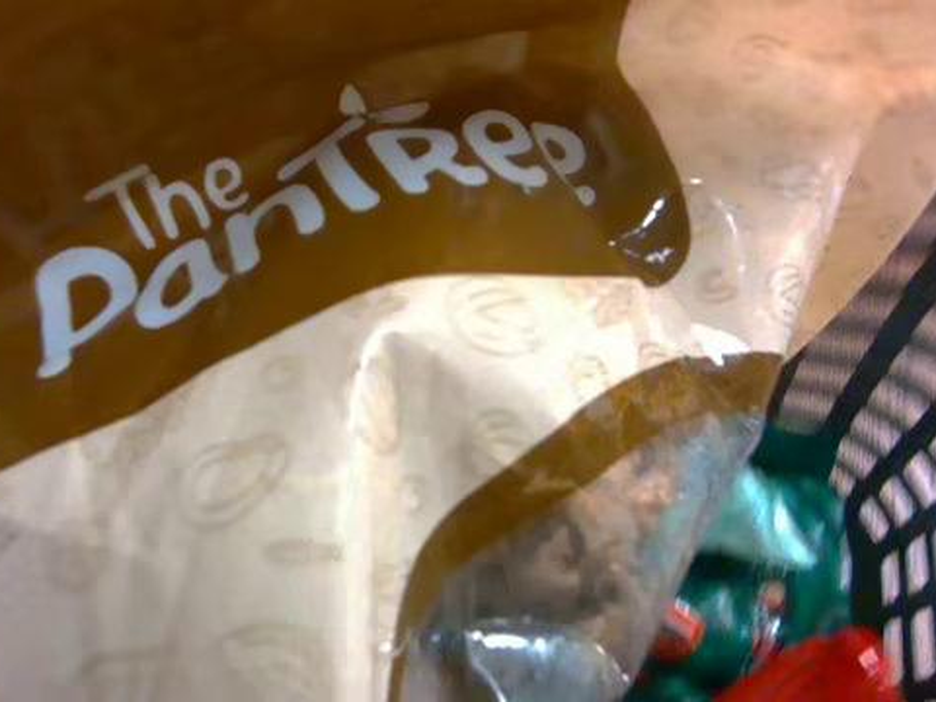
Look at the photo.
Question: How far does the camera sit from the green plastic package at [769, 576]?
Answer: It's roughly 267 millimeters from the lens.

